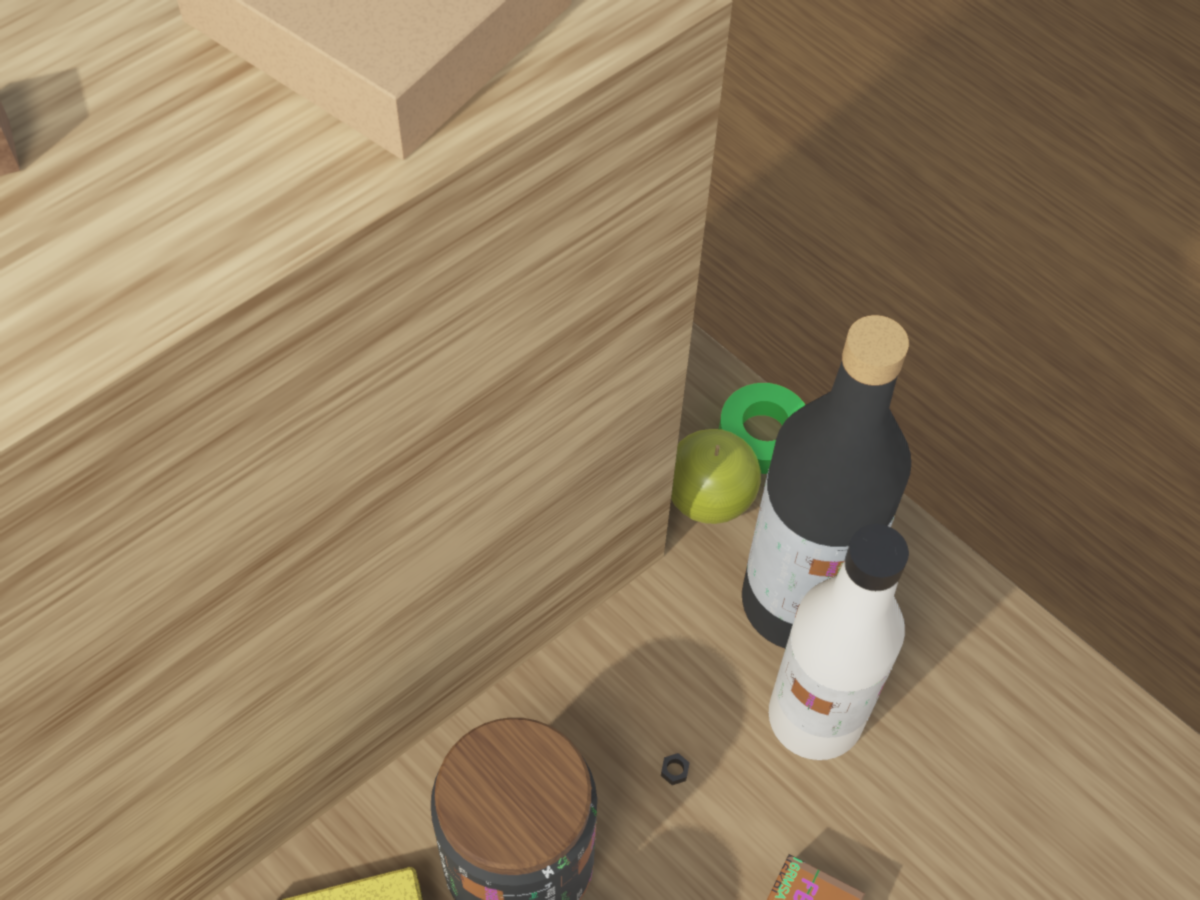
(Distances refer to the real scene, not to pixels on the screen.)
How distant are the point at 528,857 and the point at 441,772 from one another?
6.5cm

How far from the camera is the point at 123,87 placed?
0.609 metres

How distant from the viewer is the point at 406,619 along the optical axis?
854mm

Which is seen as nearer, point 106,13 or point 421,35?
point 421,35

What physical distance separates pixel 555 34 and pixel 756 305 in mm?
1574

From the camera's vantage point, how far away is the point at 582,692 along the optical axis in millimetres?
1020

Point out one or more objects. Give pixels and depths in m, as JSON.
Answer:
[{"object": "bottle", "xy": [841, 649], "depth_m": 0.871}]

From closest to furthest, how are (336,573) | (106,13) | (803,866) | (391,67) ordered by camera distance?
1. (391,67)
2. (106,13)
3. (336,573)
4. (803,866)

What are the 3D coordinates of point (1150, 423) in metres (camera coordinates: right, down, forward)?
(0.714, -0.034, 2.104)

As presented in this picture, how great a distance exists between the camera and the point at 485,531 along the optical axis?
0.842m

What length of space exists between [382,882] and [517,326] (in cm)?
37.7

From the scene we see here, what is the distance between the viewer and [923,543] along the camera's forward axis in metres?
1.078

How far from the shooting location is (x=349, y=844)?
3.181 feet

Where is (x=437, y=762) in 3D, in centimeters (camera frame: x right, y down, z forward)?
(-10.0, 19.2, 99.6)

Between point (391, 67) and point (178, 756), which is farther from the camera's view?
point (178, 756)

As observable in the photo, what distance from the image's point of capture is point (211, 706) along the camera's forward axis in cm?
77.0

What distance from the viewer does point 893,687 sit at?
1.026 meters

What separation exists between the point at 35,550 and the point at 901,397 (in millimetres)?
1648
